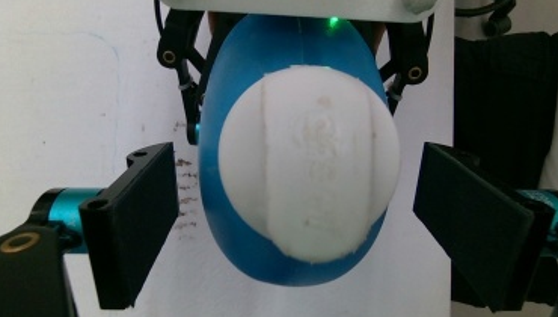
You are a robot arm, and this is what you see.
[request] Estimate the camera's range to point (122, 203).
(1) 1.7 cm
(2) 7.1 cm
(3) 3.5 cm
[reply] 2
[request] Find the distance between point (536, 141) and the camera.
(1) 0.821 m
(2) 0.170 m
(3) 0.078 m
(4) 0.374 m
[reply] 4
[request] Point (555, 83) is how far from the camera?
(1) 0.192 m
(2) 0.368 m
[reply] 2
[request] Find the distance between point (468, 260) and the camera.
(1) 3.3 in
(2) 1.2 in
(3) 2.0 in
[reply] 1
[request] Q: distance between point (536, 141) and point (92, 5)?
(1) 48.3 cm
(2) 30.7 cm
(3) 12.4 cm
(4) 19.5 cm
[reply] 1
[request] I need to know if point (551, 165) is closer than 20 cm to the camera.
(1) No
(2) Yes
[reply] 1
